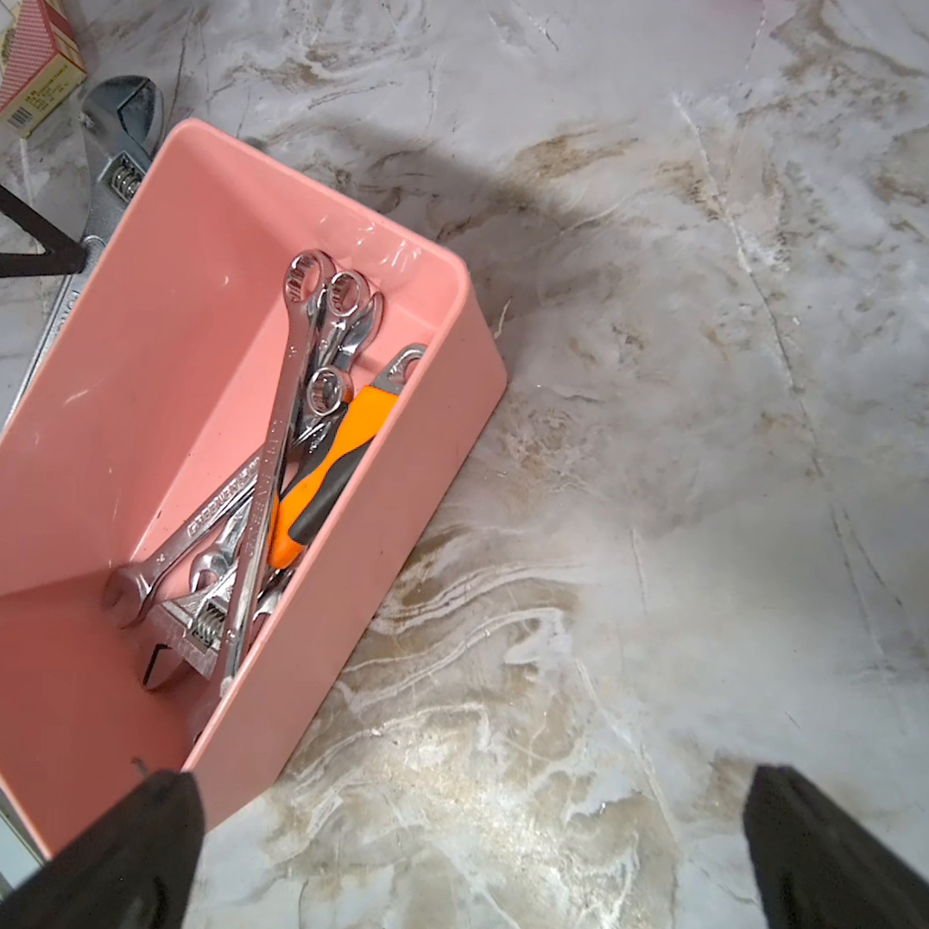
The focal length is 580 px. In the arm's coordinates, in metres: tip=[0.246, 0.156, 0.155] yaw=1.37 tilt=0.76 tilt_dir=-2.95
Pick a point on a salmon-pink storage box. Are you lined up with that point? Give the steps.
Salmon-pink storage box: at (140, 417)
Spot straight below the gripper: (605, 692)
Gap right in the picture ≈ -0.210 m
Gap up in the picture ≈ 0.112 m
Picture right, in the arm's axes = (cos(yaw), sin(yaw)) = (cos(1.37), sin(1.37)) = (0.199, 0.980)
Picture up, in the arm's axes = (-sin(yaw), cos(yaw)) = (-0.980, 0.199)
Move = gap right × picture right + gap up × picture up = -0.210 × (0.199, 0.980) + 0.112 × (-0.980, 0.199) = (-0.152, -0.184) m
Target = tip + move = (0.246, 0.156) + (-0.152, -0.184) = (0.094, -0.028) m
Length of the move = √((-0.152)² + (-0.184)²) = 0.239 m
Lined up (within 0.02 m)? 0.239 ≥ 0.02, so no
